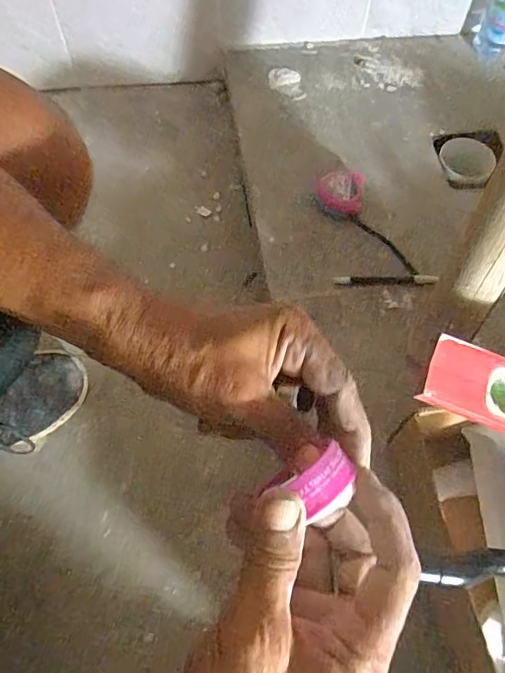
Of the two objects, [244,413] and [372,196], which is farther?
[372,196]

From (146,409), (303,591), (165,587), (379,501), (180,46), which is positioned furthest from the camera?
(180,46)

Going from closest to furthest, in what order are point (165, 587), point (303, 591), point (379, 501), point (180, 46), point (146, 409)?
point (379, 501)
point (303, 591)
point (165, 587)
point (146, 409)
point (180, 46)

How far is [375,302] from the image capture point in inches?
26.29

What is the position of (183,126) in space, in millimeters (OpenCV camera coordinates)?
(-118, -363, 873)

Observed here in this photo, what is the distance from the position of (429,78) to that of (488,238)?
20.78 inches

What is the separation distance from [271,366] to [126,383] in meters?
0.437

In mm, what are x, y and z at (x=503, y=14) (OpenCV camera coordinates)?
(428, -548, 830)

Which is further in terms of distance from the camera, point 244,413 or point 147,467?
point 147,467

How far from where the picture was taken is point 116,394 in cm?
67.5

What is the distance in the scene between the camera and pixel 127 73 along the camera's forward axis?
0.865m

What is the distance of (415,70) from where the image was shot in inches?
34.36

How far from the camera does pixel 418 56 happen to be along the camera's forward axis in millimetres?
894

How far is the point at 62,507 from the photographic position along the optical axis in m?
0.631

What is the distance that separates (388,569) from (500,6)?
0.988 metres

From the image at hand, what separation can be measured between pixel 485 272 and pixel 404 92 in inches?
19.02

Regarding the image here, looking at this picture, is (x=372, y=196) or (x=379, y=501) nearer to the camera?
(x=379, y=501)

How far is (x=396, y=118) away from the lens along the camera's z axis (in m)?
0.782

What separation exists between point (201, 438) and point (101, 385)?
14.9 centimetres

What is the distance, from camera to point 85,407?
2.203 feet

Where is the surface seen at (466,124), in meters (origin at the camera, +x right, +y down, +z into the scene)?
(0.346, -0.343, 0.794)

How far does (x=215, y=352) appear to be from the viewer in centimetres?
26.5

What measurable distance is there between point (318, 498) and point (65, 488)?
19.41 inches
